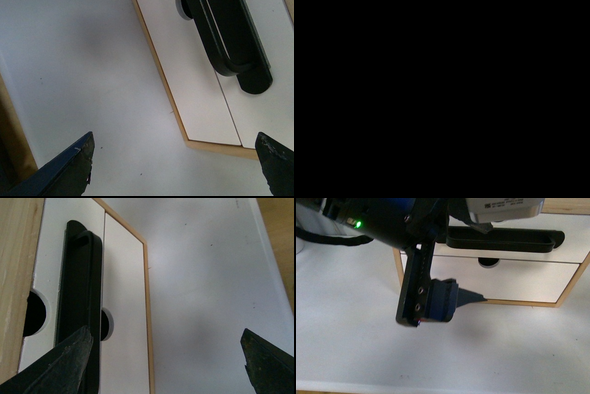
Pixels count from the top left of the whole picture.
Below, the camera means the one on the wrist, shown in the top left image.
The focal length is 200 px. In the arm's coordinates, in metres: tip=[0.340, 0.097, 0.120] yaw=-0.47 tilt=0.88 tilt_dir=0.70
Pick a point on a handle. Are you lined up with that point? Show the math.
Handle: at (225, 27)
Going straight down, the gripper lands at: (101, 142)
Offset right in the image ~ 0.053 m
Offset up in the image ~ 0.084 m
Image right, in the arm's axes = (cos(yaw), sin(yaw)) = (cos(-0.47), sin(-0.47)) = (0.892, -0.453)
Image up, in the arm's axes = (-sin(yaw), cos(yaw)) = (0.453, 0.892)
Move = offset right * image right + offset up * image up = 0.053 * (0.892, -0.453) + 0.084 * (0.453, 0.892) = (0.085, 0.051) m
New position = tip + move = (0.340, 0.097) + (0.085, 0.051) = (0.425, 0.148) m
Length of the move = sqrt(0.085**2 + 0.051**2) = 0.099 m
Lined up (within 0.02 m)? 0.099 >= 0.02, so no
